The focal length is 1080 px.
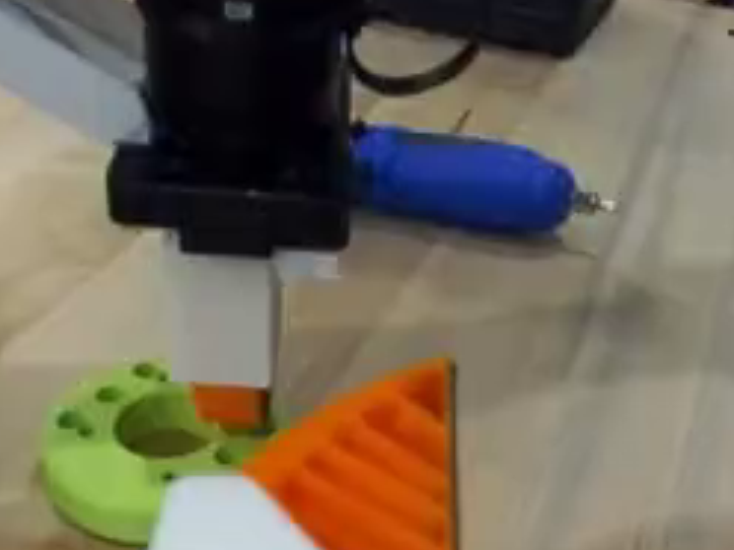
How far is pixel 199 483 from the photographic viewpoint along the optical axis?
0.153 metres

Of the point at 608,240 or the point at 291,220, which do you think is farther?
the point at 608,240

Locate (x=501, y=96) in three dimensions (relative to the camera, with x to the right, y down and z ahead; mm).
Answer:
(92, -120, 733)

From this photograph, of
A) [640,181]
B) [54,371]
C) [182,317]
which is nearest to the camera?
[182,317]

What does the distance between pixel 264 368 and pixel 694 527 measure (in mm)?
176

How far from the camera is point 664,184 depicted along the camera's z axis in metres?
0.631

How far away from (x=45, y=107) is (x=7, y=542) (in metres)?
0.158

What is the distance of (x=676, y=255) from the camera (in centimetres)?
56.1

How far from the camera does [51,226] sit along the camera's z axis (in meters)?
0.561

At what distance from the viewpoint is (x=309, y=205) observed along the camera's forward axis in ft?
0.977

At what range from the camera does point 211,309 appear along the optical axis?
32.5cm

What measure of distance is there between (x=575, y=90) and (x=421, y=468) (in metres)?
0.622

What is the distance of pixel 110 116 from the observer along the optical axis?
30.9cm

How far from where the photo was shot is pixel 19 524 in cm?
38.3

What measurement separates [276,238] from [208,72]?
47 millimetres

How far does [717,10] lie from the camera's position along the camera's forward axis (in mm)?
916

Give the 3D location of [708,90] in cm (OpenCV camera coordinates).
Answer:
(24.4, -13.1, 76.2)

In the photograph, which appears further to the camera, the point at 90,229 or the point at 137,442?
the point at 90,229

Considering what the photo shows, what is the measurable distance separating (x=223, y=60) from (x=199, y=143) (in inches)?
0.99

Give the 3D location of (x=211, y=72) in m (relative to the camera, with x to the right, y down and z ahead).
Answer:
(-0.041, -0.053, 0.296)

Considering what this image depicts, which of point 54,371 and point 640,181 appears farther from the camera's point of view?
point 640,181

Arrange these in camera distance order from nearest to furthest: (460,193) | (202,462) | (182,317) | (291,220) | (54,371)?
(291,220) < (182,317) < (202,462) < (54,371) < (460,193)

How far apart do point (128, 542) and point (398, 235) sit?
0.799ft
